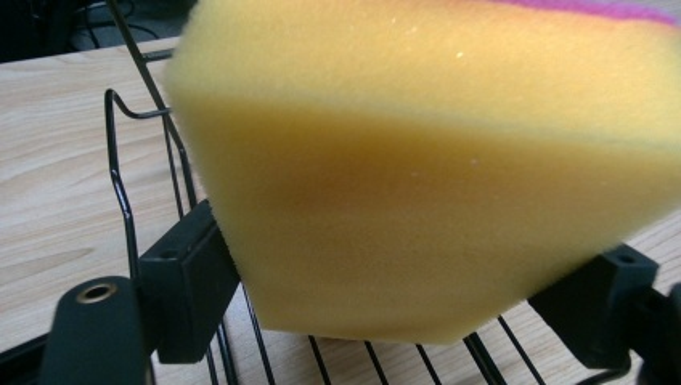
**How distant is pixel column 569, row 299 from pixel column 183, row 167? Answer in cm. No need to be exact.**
20 centimeters.

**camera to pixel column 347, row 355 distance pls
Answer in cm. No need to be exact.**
16 centimeters.

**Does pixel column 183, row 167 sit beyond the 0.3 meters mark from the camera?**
No.

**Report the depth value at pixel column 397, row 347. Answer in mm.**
158 millimeters.

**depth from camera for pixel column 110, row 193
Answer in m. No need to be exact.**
0.20 meters.

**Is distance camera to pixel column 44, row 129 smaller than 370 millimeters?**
Yes.

